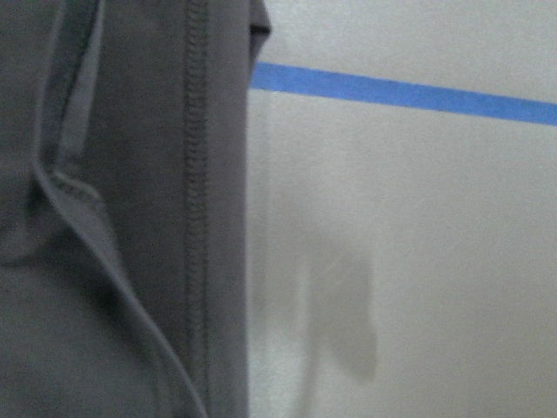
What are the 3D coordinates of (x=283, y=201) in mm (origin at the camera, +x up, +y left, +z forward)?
(2, -1, 157)

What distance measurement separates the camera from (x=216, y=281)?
142 mm

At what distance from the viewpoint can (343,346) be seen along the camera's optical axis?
0.168 meters

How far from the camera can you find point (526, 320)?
19.6 centimetres

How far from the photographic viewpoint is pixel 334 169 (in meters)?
0.162

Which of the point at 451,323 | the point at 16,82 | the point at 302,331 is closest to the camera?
the point at 16,82

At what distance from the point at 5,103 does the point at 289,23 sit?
101mm

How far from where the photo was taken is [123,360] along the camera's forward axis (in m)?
0.139

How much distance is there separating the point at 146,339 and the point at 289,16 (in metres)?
0.129

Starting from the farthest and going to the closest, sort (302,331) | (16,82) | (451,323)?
1. (451,323)
2. (302,331)
3. (16,82)

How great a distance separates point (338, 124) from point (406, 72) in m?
0.039

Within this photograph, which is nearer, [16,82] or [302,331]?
[16,82]

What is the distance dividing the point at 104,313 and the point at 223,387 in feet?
0.162

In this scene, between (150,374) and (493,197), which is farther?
(493,197)

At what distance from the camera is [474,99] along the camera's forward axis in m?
0.179

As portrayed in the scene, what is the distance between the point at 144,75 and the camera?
0.135m

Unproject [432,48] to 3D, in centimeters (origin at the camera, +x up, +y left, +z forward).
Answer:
(6.8, -6.5, 17.2)

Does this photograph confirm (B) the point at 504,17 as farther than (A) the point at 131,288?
Yes

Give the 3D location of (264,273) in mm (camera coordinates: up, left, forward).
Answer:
(-26, 6, 156)

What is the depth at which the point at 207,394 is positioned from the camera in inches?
5.62

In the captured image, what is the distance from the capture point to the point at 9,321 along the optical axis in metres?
0.130

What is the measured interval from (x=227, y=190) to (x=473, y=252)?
11.9cm

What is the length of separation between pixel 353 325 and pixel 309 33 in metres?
0.119
